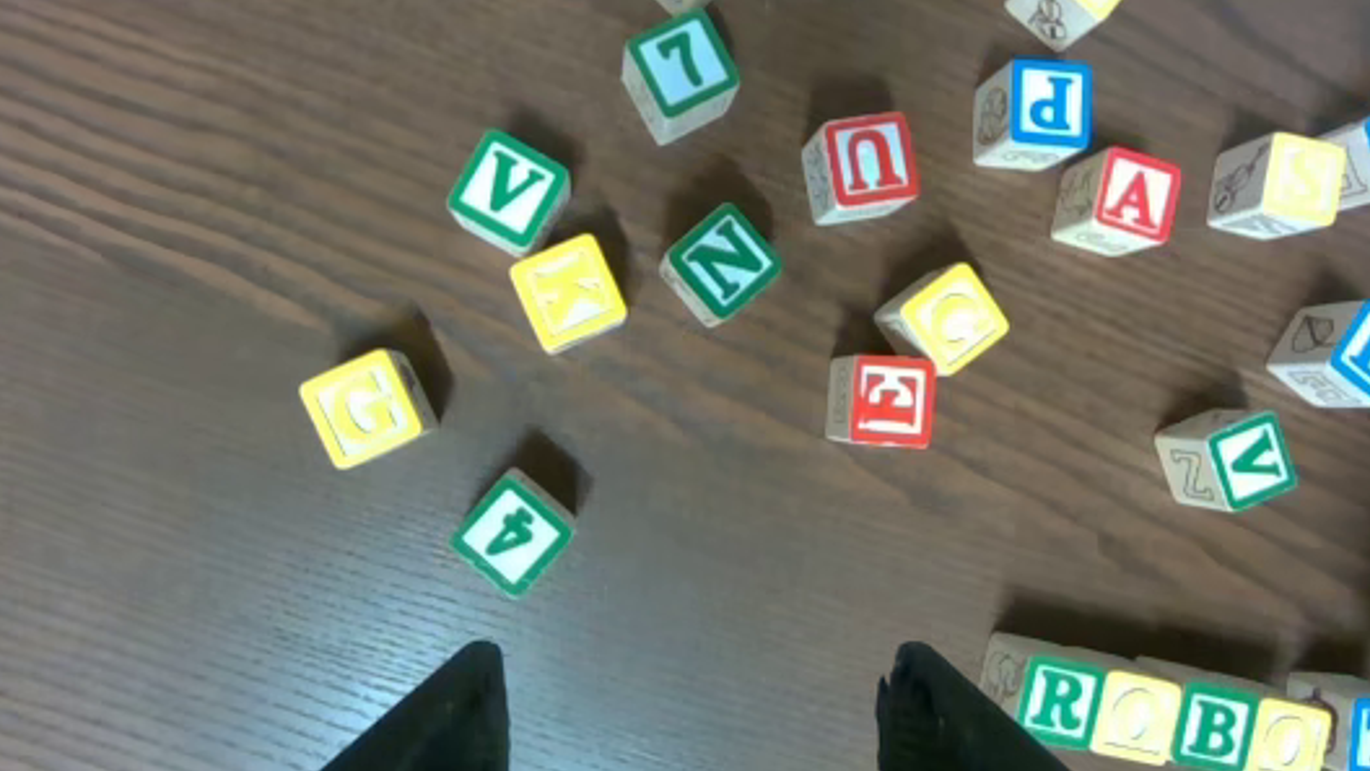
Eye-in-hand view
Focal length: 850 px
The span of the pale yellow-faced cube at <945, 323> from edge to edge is 4 cm.
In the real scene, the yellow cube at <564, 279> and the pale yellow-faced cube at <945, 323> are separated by 13 cm, point to point.
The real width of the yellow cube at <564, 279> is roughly 3 cm.
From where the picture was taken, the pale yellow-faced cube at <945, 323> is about 29 cm away.
